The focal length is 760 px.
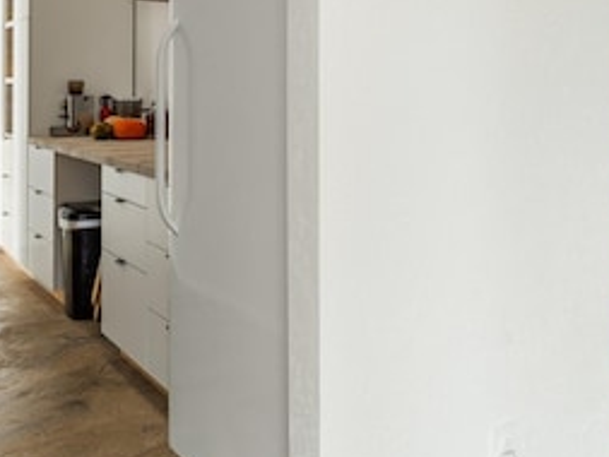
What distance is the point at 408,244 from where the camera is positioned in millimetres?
1639

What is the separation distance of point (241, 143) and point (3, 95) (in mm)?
4097

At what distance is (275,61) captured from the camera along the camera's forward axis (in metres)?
1.82

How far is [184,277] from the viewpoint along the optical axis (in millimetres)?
2435

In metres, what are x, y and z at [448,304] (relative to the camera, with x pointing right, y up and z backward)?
(0.33, -0.17, -1.72)

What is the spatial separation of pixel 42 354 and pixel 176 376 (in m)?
1.46

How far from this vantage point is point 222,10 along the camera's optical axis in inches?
80.8

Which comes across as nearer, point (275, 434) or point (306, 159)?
point (306, 159)

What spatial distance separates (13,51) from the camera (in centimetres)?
528

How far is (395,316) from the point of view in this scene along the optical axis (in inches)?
64.9

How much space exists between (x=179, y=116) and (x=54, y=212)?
2335 mm

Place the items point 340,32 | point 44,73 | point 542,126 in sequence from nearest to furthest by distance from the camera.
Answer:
1. point 340,32
2. point 542,126
3. point 44,73

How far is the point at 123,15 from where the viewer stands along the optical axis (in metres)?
5.14

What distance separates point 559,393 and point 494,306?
0.36 meters

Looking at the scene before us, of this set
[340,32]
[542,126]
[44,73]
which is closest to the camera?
[340,32]

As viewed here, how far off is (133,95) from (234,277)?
3434 millimetres

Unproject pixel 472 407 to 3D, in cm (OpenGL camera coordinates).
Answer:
(40, -42, -180)

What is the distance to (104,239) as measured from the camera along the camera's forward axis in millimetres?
3599

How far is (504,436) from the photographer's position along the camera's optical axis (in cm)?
187

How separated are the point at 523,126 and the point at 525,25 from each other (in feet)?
0.82

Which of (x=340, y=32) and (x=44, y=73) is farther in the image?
(x=44, y=73)

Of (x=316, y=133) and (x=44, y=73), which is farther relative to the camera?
(x=44, y=73)

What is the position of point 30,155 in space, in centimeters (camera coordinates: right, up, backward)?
(-161, 47, -493)
